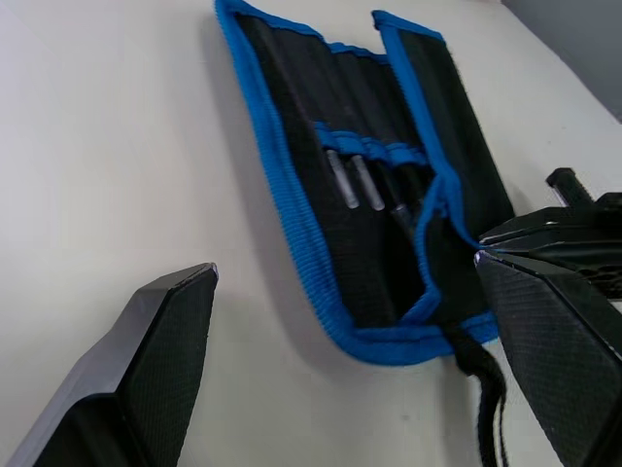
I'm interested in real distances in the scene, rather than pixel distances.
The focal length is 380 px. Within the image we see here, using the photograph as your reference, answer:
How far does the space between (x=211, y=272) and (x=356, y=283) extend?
0.046 metres

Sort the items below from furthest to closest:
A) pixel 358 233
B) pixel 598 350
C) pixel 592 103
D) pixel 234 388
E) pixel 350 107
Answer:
pixel 592 103
pixel 350 107
pixel 358 233
pixel 234 388
pixel 598 350

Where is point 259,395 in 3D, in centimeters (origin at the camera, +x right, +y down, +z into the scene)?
(-1.3, 4.1, 9.6)

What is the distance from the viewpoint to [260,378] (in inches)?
3.88

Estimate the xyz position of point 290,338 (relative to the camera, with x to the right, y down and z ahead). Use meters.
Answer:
(-0.006, 0.030, 0.108)

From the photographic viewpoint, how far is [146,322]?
6.7cm

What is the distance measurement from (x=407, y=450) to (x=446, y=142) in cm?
14.1

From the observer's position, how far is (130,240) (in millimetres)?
103

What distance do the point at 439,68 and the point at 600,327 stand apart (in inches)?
6.85

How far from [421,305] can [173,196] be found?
8.6 centimetres

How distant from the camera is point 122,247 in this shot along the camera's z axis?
0.333ft

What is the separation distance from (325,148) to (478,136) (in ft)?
0.334

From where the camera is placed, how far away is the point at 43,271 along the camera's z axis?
90mm

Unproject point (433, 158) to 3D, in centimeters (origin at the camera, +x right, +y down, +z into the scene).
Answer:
(5.8, -3.6, 18.3)

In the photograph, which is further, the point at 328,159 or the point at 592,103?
the point at 592,103

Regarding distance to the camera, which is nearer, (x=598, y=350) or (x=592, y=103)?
(x=598, y=350)

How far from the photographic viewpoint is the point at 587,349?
0.202ft

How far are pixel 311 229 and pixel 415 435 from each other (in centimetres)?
6.9

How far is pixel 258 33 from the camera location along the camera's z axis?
0.156m

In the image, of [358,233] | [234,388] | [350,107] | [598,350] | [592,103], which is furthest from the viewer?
[592,103]

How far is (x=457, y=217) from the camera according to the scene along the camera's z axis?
16.9 cm

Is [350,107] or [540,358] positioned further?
[350,107]

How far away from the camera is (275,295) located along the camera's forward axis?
11.3cm
